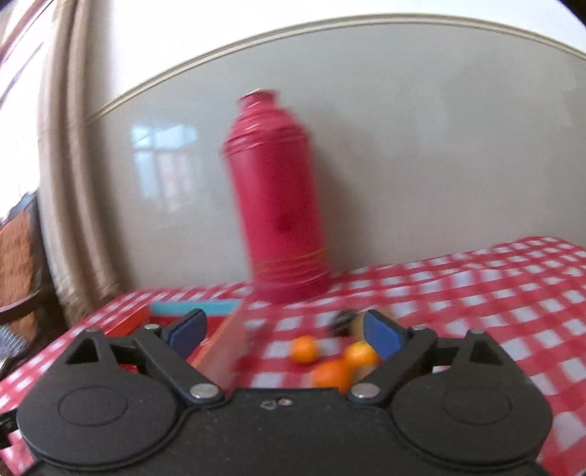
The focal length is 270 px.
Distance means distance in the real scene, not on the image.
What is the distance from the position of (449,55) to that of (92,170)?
0.999 metres

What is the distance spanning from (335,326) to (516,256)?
0.413 m

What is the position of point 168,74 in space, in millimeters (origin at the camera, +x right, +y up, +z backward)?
(-298, 439, -542)

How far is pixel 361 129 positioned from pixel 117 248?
0.719 m

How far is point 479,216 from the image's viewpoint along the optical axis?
1.590 ft

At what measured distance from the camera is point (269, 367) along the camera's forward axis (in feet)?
0.970

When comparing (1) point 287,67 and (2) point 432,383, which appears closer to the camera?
(2) point 432,383

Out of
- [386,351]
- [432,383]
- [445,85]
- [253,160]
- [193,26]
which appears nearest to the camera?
[432,383]

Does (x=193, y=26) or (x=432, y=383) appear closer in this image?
(x=432, y=383)

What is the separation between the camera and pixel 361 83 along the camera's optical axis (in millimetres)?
473

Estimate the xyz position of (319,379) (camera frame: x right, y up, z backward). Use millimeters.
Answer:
(30, -117, -223)

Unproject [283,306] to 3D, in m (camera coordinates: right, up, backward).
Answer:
(-0.004, -0.095, -0.440)

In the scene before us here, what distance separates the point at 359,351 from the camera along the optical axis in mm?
249

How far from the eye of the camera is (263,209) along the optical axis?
1.362ft

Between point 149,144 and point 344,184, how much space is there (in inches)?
19.22

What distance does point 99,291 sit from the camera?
644 millimetres

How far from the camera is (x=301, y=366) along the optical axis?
0.286 m

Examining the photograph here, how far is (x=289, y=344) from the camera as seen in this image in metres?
0.335

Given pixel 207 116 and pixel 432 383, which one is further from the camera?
pixel 207 116

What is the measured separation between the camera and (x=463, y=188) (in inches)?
18.90

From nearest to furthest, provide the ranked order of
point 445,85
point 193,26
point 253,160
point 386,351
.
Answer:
point 386,351 < point 253,160 < point 445,85 < point 193,26

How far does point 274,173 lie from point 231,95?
0.290 metres

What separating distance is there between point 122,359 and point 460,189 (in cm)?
61.0
